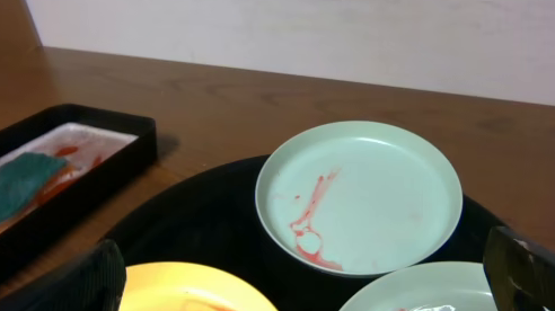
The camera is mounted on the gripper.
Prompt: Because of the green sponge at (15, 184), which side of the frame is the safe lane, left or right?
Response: right

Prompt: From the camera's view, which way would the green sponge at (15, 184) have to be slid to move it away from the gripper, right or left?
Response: left

